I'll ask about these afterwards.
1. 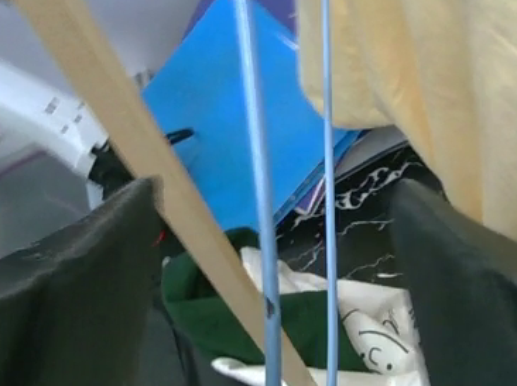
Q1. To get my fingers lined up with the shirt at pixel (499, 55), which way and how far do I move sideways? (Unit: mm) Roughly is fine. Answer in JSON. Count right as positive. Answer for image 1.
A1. {"right_mm": 96}

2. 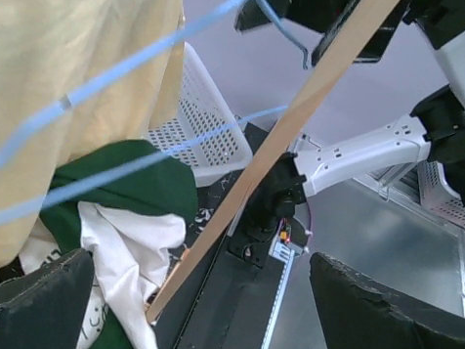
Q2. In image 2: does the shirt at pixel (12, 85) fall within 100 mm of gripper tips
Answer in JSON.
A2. {"answer": false}

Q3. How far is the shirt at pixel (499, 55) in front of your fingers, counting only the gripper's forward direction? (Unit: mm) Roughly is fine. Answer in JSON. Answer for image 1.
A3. {"answer_mm": 89}

